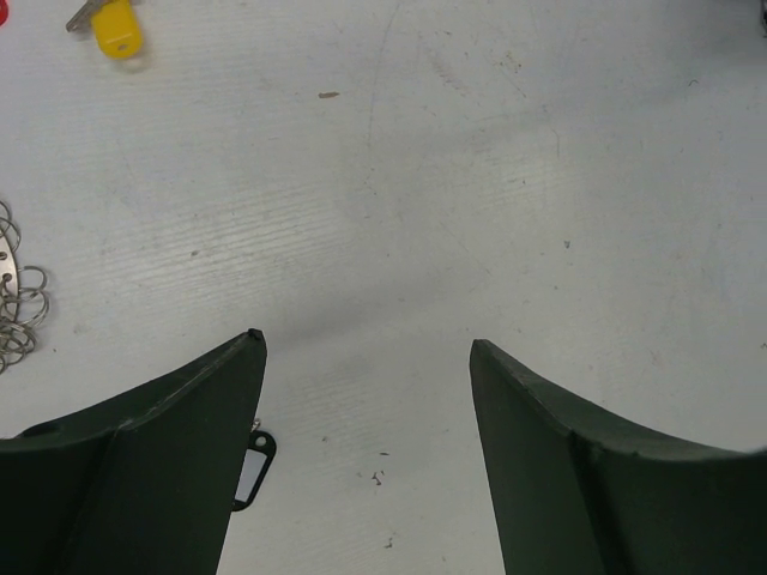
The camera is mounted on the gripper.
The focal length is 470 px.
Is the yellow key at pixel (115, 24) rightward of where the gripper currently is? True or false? false
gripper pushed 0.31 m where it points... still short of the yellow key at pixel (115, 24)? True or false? false
